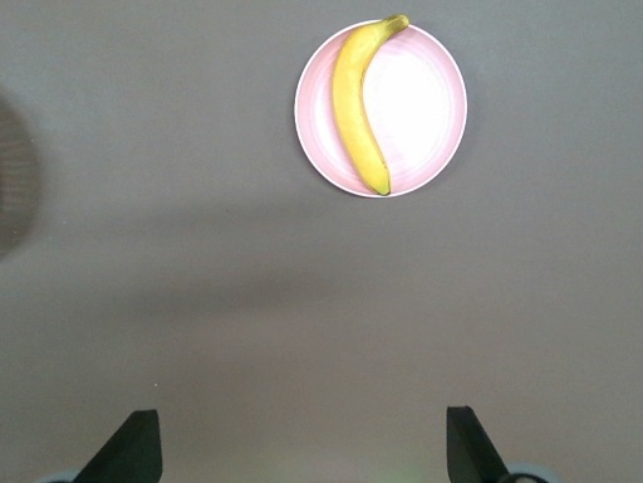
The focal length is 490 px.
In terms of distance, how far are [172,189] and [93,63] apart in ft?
0.555

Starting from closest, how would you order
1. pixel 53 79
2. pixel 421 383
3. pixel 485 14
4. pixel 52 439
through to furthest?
pixel 485 14
pixel 53 79
pixel 421 383
pixel 52 439

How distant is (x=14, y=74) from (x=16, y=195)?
14.5 cm

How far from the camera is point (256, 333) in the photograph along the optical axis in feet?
2.113

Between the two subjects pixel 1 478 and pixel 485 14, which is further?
pixel 1 478

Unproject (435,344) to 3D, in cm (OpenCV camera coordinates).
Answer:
(15.0, 13.5, 63.8)

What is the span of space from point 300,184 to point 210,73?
16.6 cm

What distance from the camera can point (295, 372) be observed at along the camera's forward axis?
656mm

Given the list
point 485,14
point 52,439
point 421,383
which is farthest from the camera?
point 52,439

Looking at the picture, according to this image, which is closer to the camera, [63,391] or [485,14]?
[485,14]

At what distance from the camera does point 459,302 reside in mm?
622

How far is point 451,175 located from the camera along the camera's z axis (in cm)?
58.5

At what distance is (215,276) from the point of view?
0.627m

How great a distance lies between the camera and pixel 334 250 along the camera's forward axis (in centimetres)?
61.3

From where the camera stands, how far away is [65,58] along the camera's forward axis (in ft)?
1.873

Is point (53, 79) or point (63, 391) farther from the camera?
point (63, 391)

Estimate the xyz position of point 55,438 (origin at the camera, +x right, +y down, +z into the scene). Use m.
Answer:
(-0.376, 0.278, 0.694)

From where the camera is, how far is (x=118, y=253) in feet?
2.052

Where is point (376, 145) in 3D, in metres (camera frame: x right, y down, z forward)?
(0.062, -0.108, 0.547)

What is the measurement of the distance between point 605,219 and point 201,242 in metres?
0.505

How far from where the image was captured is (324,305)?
0.631 meters

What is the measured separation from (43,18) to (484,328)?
0.652m

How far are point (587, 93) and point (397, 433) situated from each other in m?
0.498
